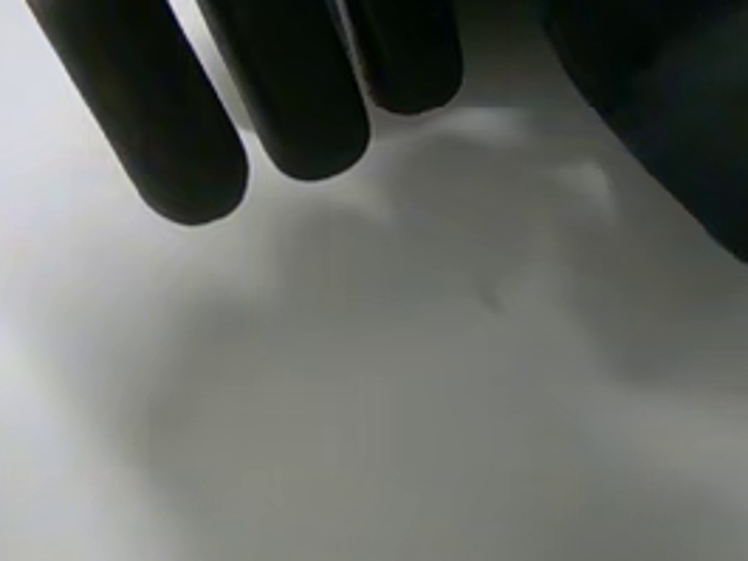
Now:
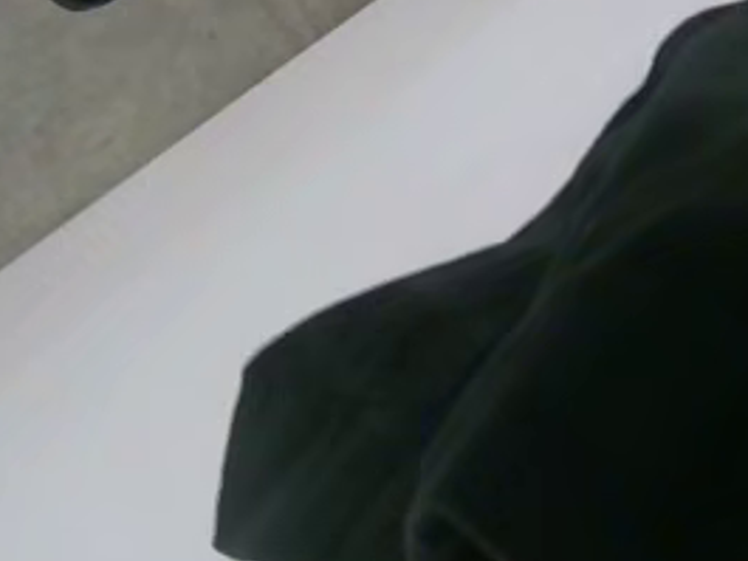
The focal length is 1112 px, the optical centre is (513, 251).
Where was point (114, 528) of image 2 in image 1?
out of view
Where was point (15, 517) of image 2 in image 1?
out of view
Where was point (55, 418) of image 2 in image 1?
out of view
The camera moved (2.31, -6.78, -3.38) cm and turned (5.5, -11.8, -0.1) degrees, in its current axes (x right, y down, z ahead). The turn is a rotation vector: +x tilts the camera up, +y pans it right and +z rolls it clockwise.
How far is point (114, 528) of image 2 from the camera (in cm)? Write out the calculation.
Same point in image 1: out of view, so can't triangulate
Estimated depth: about 32.1 cm
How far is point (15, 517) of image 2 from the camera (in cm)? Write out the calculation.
Same point in image 1: out of view, so can't triangulate
Estimated depth: about 35.8 cm
